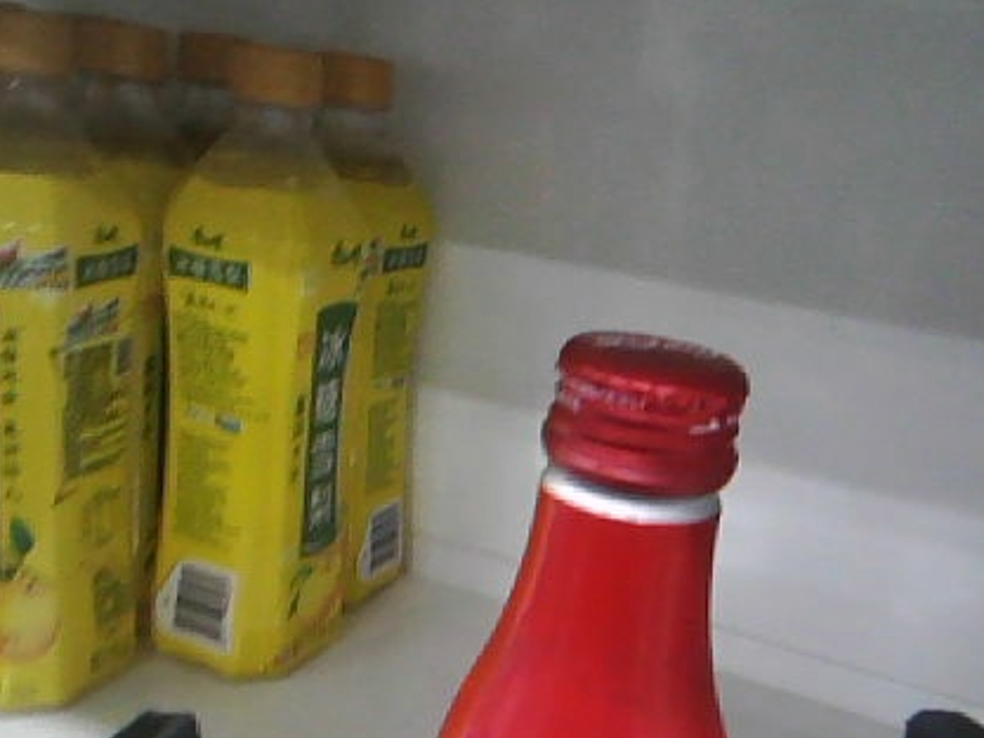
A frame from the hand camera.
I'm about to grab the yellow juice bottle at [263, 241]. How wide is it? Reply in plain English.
Somewhere near 61 millimeters.
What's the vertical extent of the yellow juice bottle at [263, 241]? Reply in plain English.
Its top is 214 millimeters up.
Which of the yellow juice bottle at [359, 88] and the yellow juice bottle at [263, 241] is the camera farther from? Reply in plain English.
Probably the yellow juice bottle at [359, 88].
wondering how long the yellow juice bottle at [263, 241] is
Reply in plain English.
About 221 millimeters, I think.
